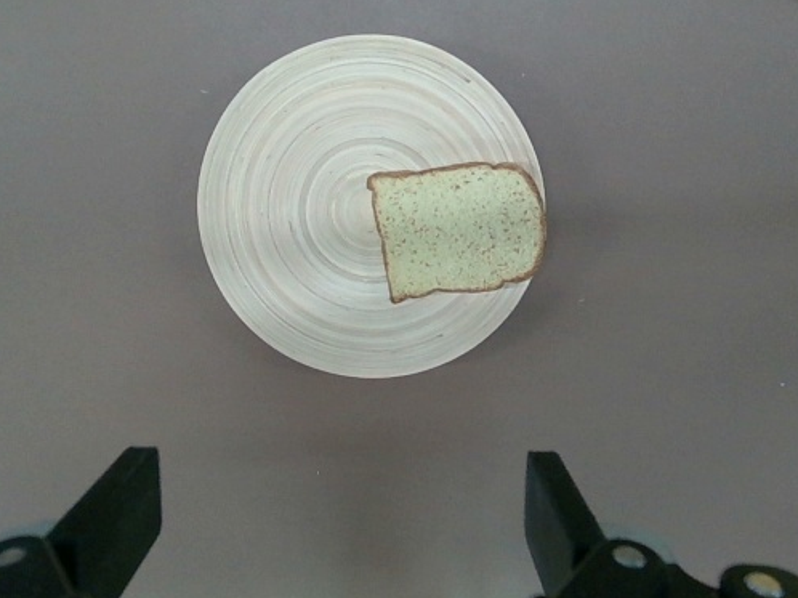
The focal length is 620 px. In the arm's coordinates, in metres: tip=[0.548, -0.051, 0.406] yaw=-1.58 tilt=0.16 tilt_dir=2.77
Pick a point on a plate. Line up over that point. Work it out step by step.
Plate: pixel (350, 108)
Where the gripper would land: (397, 196)
Offset right in the picture ≈ -0.041 m
Offset up in the picture ≈ 0.075 m
Picture right, in the arm's axes = (cos(yaw), sin(yaw)) = (cos(-1.58), sin(-1.58)) = (-0.009, -1.000)
Picture up, in the arm's axes = (-sin(yaw), cos(yaw)) = (1.000, -0.009)
Move = offset right * picture right + offset up * picture up = -0.041 * (-0.009, -1.000) + 0.075 * (1.000, -0.009) = (0.075, 0.040) m
Goal = tip + move = (0.548, -0.051) + (0.075, 0.040) = (0.623, -0.011) m
Length of the move = sqrt(0.075^2 + 0.040^2) = 0.085 m
Lined up already (within 0.02 m)? 0.085 >= 0.02, so no
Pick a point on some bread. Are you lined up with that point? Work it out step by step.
Bread: pixel (463, 228)
Where the gripper would land: (397, 196)
Offset right in the picture ≈ 0.055 m
Offset up in the picture ≈ -0.025 m
Picture right, in the arm's axes = (cos(yaw), sin(yaw)) = (cos(-1.58), sin(-1.58)) = (-0.009, -1.000)
Picture up, in the arm's axes = (-sin(yaw), cos(yaw)) = (1.000, -0.009)
Move = offset right * picture right + offset up * picture up = 0.055 * (-0.009, -1.000) + (-0.025) * (1.000, -0.009) = (-0.025, -0.055) m
Goal = tip + move = (0.548, -0.051) + (-0.025, -0.055) = (0.523, -0.106) m
Length of the move = sqrt((-0.025)^2 + (-0.055)^2) = 0.060 m
Lined up (within 0.02 m)? 0.060 >= 0.02, so no
